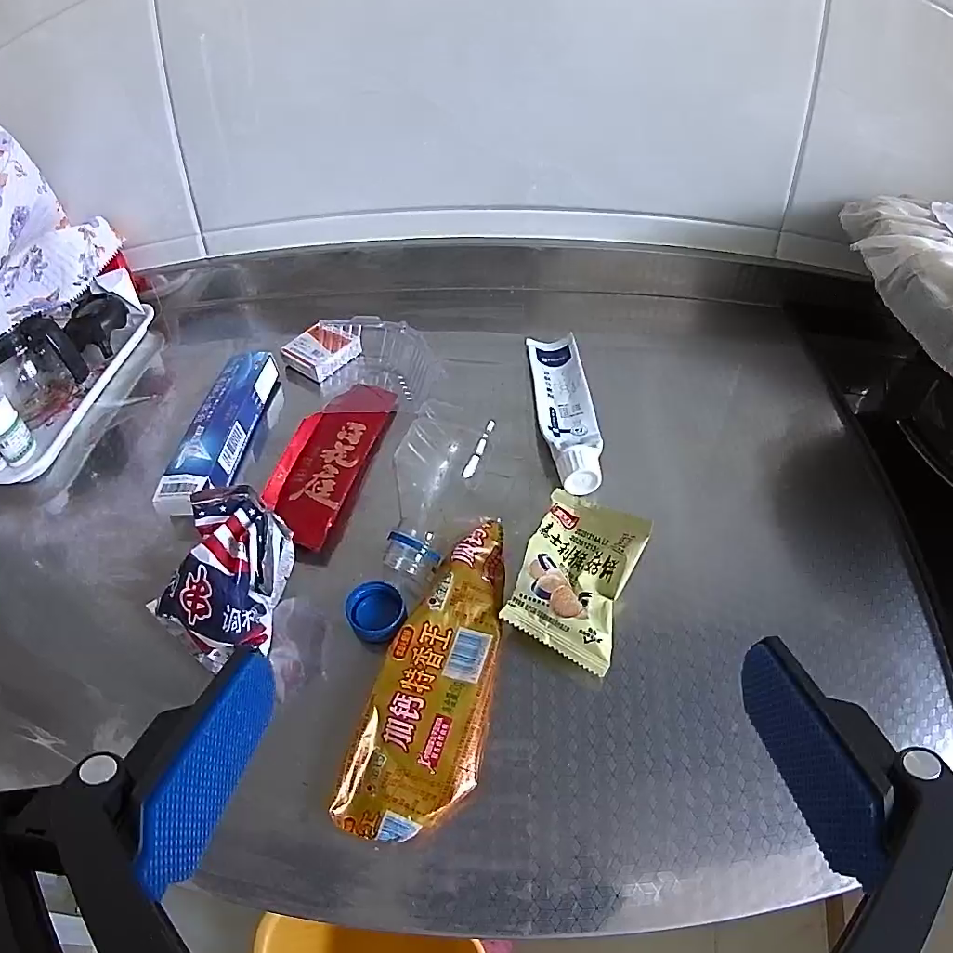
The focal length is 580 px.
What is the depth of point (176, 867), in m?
0.06
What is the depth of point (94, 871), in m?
0.04
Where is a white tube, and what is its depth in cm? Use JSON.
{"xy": [562, 395], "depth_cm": 40.7}
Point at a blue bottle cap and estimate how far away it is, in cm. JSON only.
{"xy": [376, 609], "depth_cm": 29.3}
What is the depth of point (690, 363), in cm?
45.0
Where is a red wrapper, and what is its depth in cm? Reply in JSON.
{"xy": [319, 466], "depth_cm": 34.7}
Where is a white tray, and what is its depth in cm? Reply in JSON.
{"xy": [51, 437], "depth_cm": 38.5}
